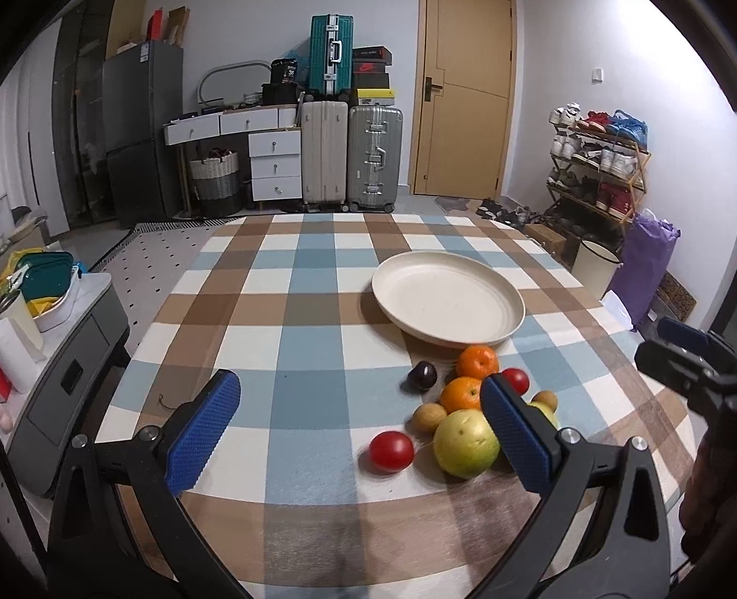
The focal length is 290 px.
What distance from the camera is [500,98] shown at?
1884 mm

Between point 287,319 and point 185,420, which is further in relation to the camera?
point 287,319

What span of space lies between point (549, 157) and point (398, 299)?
2.258 m

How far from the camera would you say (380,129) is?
1.576 m

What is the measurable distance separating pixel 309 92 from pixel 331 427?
6.331ft

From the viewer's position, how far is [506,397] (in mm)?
91

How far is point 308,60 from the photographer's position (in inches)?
54.86

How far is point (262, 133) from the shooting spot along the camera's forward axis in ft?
4.960

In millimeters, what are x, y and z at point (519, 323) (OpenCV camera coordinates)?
(171, 28, 293)

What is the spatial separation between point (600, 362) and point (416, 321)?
26.0cm

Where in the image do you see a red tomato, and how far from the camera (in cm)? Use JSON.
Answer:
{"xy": [392, 451], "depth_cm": 17.5}

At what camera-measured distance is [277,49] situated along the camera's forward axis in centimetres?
145.4

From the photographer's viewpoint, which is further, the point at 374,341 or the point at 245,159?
the point at 245,159

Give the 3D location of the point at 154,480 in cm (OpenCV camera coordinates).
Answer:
(-5.0, 4.4, 4.4)

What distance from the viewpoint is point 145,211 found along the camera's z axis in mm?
1600

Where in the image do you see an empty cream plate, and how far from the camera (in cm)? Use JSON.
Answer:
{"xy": [449, 298], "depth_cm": 36.5}

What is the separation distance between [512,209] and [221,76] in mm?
2653

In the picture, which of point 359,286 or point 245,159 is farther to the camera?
point 245,159

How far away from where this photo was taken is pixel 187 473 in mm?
60
